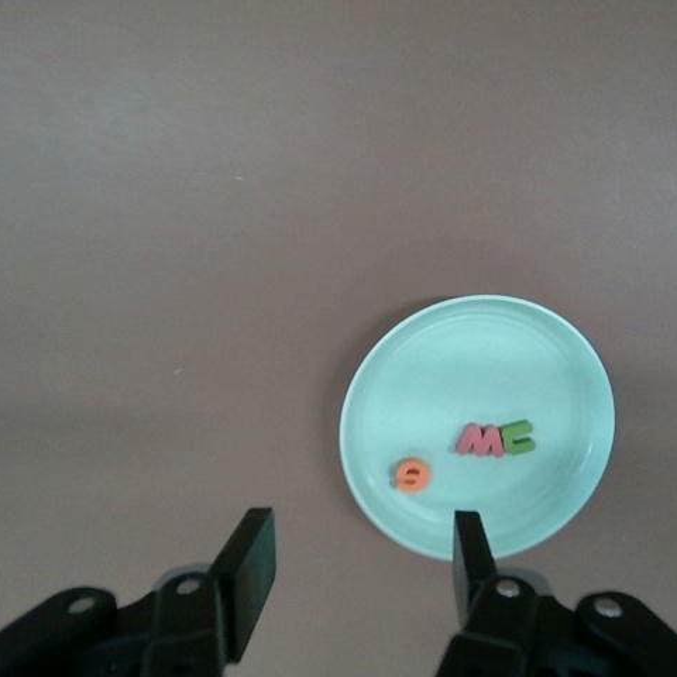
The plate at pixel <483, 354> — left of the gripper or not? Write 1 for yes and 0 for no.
0
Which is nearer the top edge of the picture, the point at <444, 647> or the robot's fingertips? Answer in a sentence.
The robot's fingertips are closer to the top edge than the point at <444, 647>.
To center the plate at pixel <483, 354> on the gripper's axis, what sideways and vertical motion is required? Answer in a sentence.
Aligning the claw with the plate at pixel <483, 354> in gripper coordinates takes 71mm right and 22mm up.
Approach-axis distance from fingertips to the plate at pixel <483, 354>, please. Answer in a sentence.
For the fingertips to be even with the plate at pixel <483, 354>, the arm must advance 235mm.
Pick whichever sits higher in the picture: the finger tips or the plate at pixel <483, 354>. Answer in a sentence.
The plate at pixel <483, 354> is higher in the picture.
